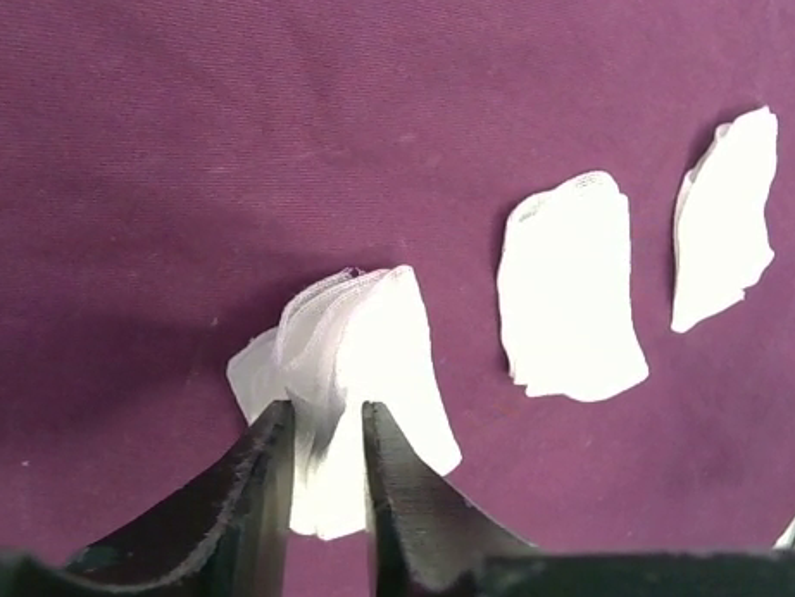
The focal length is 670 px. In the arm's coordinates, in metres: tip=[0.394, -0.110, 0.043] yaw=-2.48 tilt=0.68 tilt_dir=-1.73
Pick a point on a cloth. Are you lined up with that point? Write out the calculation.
Cloth: at (564, 275)
Spot straight below the gripper: (329, 409)
Error right in the picture ≈ 0.095 m
Error up in the picture ≈ 0.007 m
Picture right, in the arm's axes = (cos(yaw), sin(yaw)) = (cos(-2.48), sin(-2.48)) = (-0.789, -0.614)
Picture up, in the arm's axes = (-sin(yaw), cos(yaw)) = (0.614, -0.789)
Move = error right * picture right + error up * picture up = 0.095 * (-0.789, -0.614) + 0.007 * (0.614, -0.789) = (-0.071, -0.064) m
Goal = tip + move = (0.394, -0.110) + (-0.071, -0.064) = (0.323, -0.174) m
Length of the move = sqrt((-0.071)^2 + (-0.064)^2) = 0.096 m
Lined up (within 0.02 m)? 0.096 >= 0.02, so no
